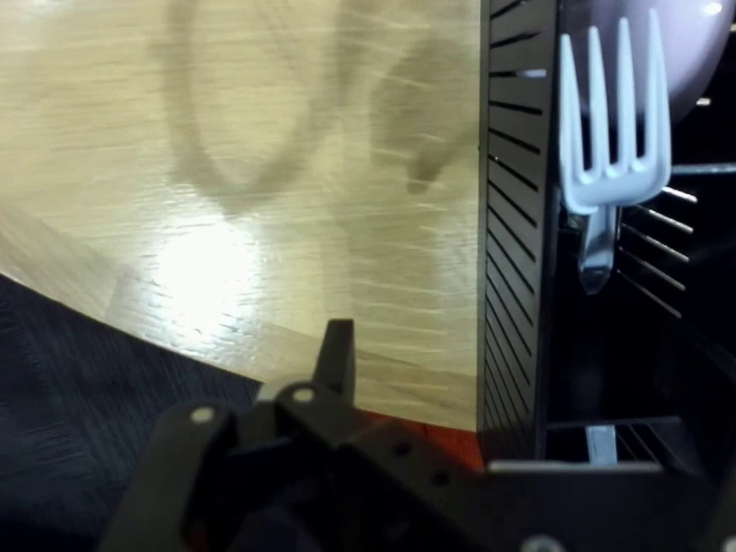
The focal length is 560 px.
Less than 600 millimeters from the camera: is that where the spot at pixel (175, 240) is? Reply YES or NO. YES
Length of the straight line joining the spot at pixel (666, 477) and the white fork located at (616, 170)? That's roughly 85 millimeters.
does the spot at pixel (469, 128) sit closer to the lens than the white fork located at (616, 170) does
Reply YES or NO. NO
